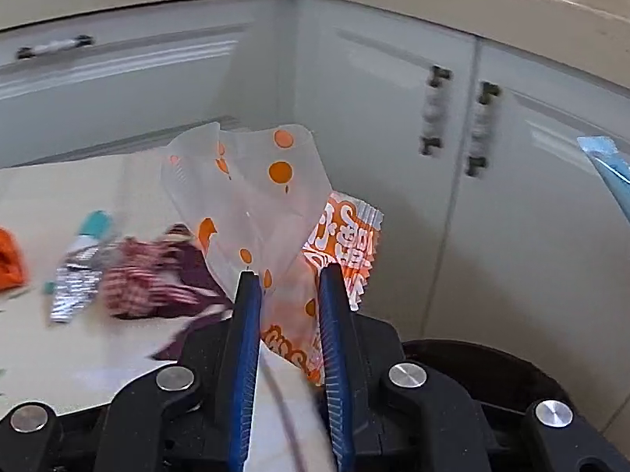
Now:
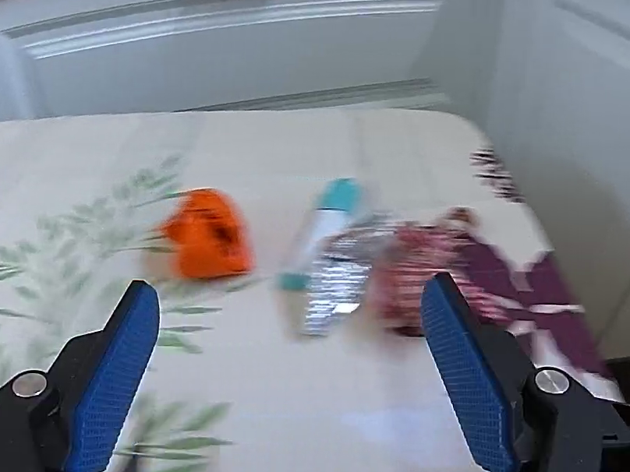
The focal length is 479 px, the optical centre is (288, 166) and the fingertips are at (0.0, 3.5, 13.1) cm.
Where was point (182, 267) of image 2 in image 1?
out of view
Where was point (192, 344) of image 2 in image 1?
out of view
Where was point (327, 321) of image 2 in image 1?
[67, 311]
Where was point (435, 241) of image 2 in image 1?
[149, 250]
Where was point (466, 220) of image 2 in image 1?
[185, 233]
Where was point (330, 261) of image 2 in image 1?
[68, 269]
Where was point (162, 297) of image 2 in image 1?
out of view
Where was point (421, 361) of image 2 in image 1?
[133, 335]
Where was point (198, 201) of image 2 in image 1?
out of view
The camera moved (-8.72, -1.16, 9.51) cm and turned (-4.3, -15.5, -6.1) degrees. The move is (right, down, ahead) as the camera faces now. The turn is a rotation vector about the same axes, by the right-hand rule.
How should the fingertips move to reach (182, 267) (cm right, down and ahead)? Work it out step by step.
In image 1: out of view, so can't triangulate
Depth by eye ≈ 23.3 cm
Right of the camera ≈ -5.4 cm
Down from the camera ≈ 5.1 cm
Offset = (right, down, depth) - fingertips = (-5.4, 5.1, 23.3) - (0.0, 3.5, 13.1) = (-5.4, 1.6, 10.2) cm
Is that point where the fingertips would close? no
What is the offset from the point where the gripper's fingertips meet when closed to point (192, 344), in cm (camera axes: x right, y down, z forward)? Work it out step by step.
In image 1: out of view, so can't triangulate
Depth by eye ≈ 20.8 cm
Right of the camera ≈ -4.5 cm
Down from the camera ≈ 8.3 cm
Offset = (right, down, depth) - fingertips = (-4.5, 8.3, 20.8) - (0.0, 3.5, 13.1) = (-4.5, 4.8, 7.7) cm
Is that point where the fingertips would close? no
